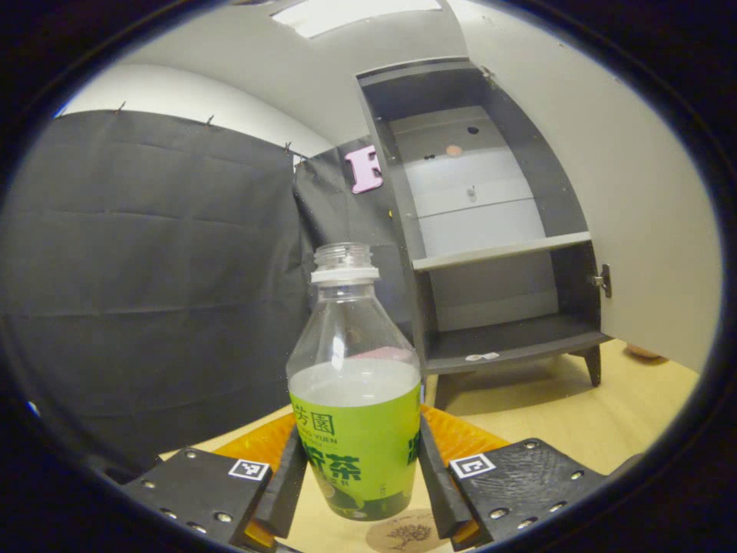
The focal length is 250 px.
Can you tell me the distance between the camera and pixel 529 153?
1.449 ft

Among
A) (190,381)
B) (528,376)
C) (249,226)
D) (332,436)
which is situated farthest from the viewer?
(249,226)

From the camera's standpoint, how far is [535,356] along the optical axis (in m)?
0.333

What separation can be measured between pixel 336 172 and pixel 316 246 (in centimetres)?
49.2

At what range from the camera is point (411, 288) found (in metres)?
0.405

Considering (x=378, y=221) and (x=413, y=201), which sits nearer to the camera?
(x=413, y=201)

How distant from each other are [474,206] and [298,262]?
2.763 feet

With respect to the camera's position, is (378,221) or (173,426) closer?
(173,426)

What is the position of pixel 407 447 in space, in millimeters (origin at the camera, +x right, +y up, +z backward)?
(20, -91, -88)

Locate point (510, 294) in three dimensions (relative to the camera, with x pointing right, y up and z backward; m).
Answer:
(0.379, -0.053, -0.573)

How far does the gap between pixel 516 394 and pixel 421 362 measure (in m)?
0.270

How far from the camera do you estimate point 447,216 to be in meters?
0.645

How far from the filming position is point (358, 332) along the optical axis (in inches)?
4.01

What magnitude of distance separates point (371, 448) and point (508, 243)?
0.656 metres

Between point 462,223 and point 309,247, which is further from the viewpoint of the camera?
point 309,247

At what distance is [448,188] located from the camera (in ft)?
2.107

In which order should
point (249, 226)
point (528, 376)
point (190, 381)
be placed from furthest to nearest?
point (249, 226) → point (190, 381) → point (528, 376)

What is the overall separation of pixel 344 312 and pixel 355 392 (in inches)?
1.55

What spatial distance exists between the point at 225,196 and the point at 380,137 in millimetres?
838

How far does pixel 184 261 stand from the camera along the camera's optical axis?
0.731 metres

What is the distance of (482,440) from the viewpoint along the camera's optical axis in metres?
0.083

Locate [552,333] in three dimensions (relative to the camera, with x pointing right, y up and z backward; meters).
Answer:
(0.390, -0.132, -0.396)

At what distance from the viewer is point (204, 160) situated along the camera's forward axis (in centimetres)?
84.2
